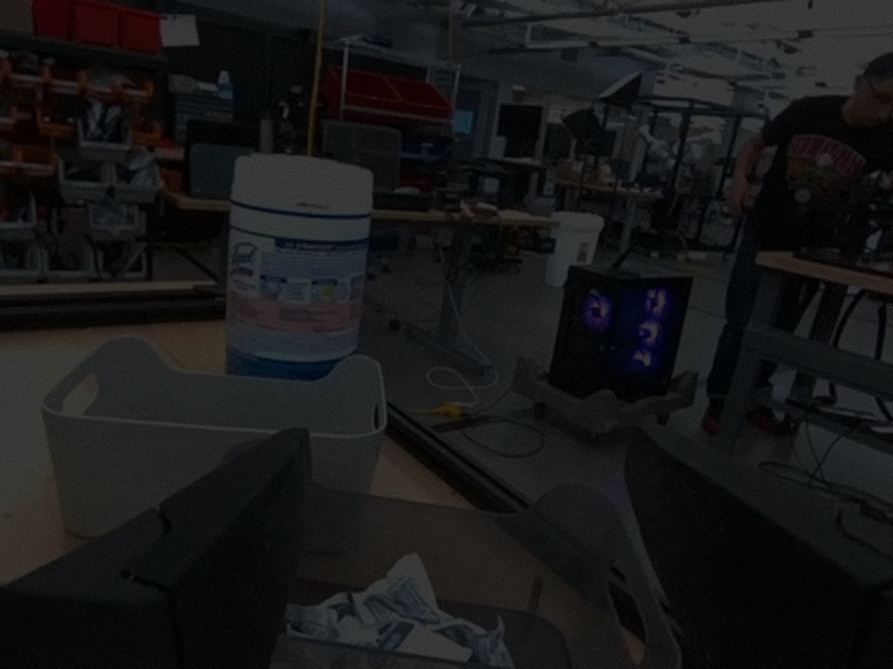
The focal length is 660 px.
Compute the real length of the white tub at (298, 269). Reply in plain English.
I make the white tub at (298, 269) about 17.0 cm.
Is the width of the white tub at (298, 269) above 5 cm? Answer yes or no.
yes
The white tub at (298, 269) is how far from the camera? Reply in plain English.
I'd estimate 49.1 cm.
